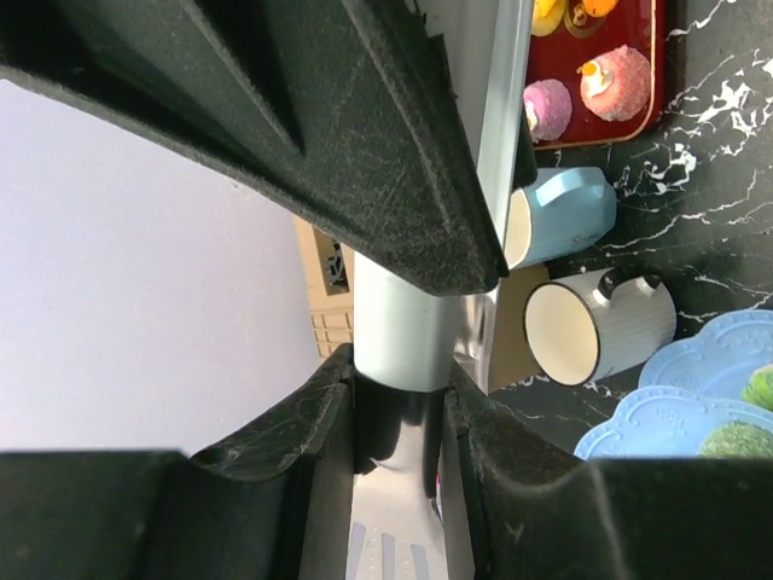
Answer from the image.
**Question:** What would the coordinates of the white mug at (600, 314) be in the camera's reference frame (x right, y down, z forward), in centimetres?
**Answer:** (14.7, 1.5, 39.0)

